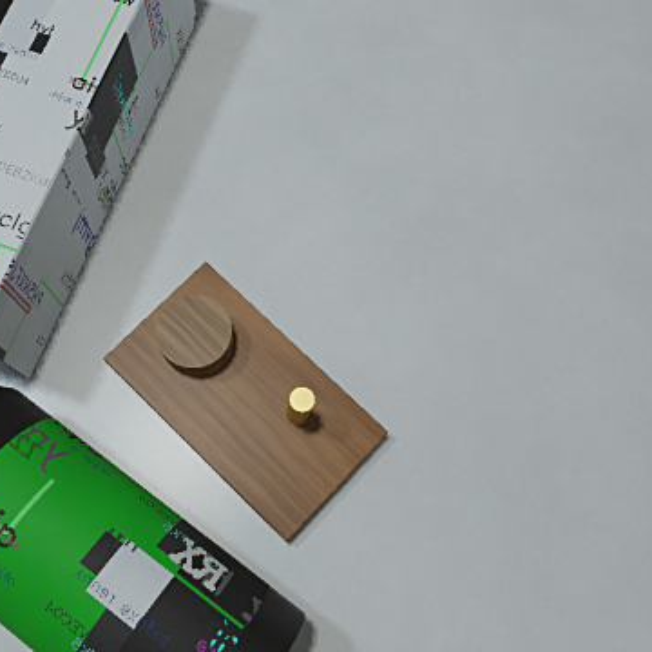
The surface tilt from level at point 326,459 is 0 deg.
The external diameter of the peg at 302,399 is 0.9 cm.
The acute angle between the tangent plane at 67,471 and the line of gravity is 46 deg.
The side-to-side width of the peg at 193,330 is 2.9 cm.
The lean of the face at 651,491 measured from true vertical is 90 deg.
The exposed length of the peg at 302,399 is 3.4 cm.
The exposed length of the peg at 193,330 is 1.6 cm.
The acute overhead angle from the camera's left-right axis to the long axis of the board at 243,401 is 43 deg.
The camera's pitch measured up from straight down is 16 deg.
